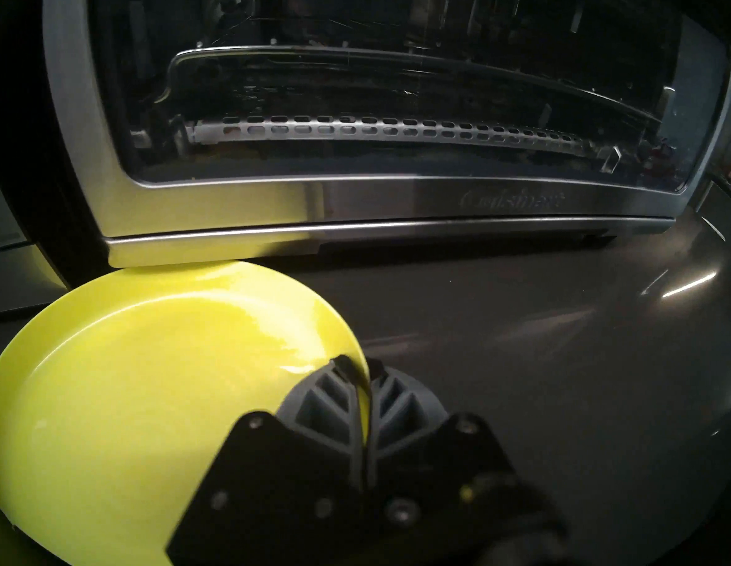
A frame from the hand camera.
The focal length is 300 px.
Operator: Quick one: depth of the spot at x=575, y=211? No need to be exact.
Robot: 6in
Operator: What's the z-distance of the plate at x=139, y=386 from the camera? No need to be exact.
Robot: 5in
Operator: So how far away from us is the spot at x=149, y=199 in this picture? No need to be exact.
Robot: 4in
Operator: depth check: the spot at x=644, y=404 vs the spot at x=596, y=298, which is farther
Robot: the spot at x=596, y=298
Operator: what is the distance from camera to the spot at x=520, y=289 minus the distance to the spot at x=537, y=405
No need to be exact.
Robot: 2in
Operator: Work out how far the plate at x=139, y=386 is from the spot at x=520, y=289. No need to be exact.
Robot: 9in
Operator: what is distance of the spot at x=403, y=145 to the camera
No need to be exact.
Robot: 6in
Operator: need distance the spot at x=644, y=404 to the spot at x=149, y=199
No need to be exact.
Robot: 11in
